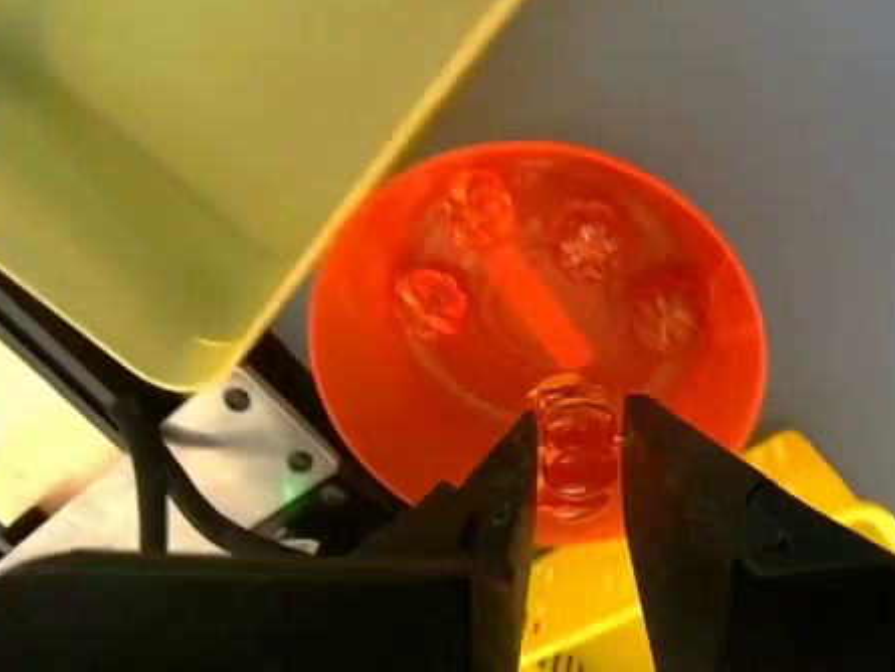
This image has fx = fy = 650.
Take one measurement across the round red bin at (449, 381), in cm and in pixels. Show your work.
Actual span ≈ 11.4 cm
Edge pixels: (311, 345), (746, 274)
Apparent span = sqrt((746 - 311)^2 + (345 - 274)^2) = 441 px
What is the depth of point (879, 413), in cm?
20.6
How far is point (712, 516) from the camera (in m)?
0.066
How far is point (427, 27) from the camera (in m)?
0.177
